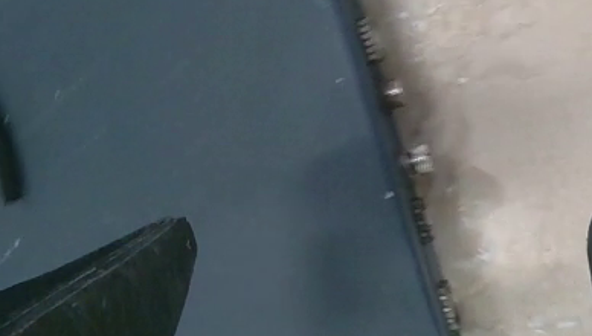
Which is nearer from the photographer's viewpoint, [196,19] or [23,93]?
[196,19]

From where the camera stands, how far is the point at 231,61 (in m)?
0.206

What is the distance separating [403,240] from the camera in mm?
194

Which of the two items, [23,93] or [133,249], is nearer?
[133,249]

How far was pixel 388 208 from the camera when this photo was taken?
0.637ft

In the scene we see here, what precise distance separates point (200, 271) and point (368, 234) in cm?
5.5

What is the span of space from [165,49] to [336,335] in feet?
0.336

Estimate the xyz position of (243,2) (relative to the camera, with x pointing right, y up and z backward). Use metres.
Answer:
(-0.015, 0.050, -0.203)

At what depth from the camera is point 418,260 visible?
19.4 centimetres

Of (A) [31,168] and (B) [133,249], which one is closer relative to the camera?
(B) [133,249]

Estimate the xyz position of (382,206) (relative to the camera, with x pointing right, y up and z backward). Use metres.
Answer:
(0.026, -0.011, -0.195)

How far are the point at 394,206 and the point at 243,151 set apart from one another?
5.0 centimetres

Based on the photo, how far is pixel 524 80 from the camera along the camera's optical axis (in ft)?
0.714

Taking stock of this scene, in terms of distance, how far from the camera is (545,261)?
0.727 feet

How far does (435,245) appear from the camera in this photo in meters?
0.234

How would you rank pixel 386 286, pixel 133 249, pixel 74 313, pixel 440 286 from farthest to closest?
pixel 440 286 → pixel 386 286 → pixel 133 249 → pixel 74 313

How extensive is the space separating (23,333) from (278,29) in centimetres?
12.7

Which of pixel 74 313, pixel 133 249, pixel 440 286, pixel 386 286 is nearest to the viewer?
pixel 74 313

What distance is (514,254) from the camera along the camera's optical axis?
0.738 feet

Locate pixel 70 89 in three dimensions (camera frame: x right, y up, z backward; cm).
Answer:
(-7.0, 2.6, -22.5)

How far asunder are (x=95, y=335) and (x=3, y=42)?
15.1cm

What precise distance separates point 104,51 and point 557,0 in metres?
0.150

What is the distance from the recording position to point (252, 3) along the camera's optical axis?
0.202 m
